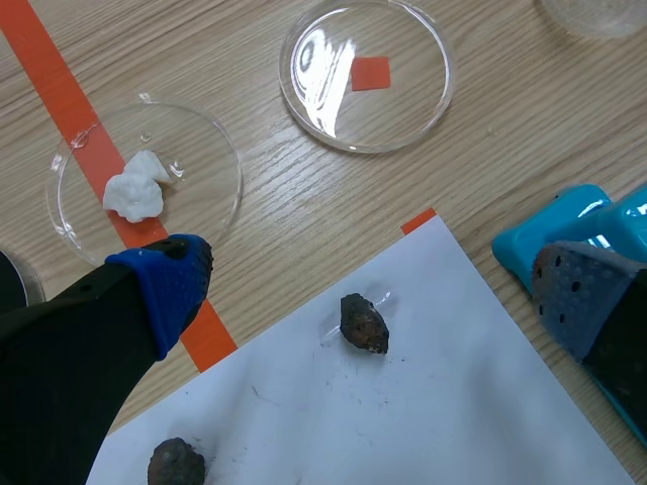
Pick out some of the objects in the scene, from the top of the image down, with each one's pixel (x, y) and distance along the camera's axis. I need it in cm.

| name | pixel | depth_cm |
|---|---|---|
| clear petri dish | [318, 53] | 21.6 |
| white cotton ball | [146, 162] | 18.8 |
| clear petri dish | [202, 197] | 19.8 |
| white cotton ball | [135, 197] | 18.3 |
| blue plastic tool | [581, 259] | 8.5 |
| dark brown rock | [362, 325] | 17.5 |
| white paper sheet | [460, 395] | 18.1 |
| dark brown rock | [174, 462] | 16.0 |

